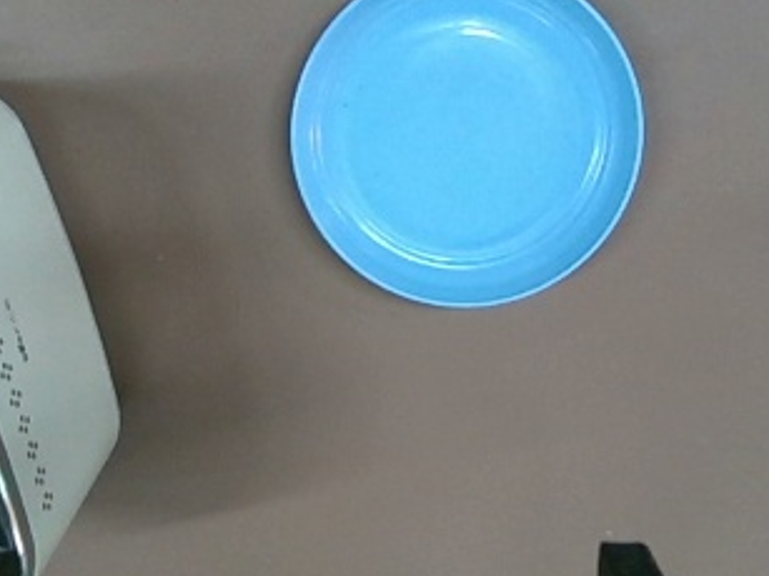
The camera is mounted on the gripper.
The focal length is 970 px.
The blue plate has a width of 19.9 centimeters.
The blue plate sits 55.9 centimeters from the camera.
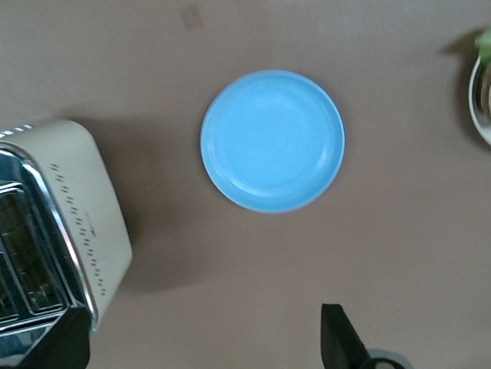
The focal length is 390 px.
The blue plate sits 55.5 centimeters from the camera.
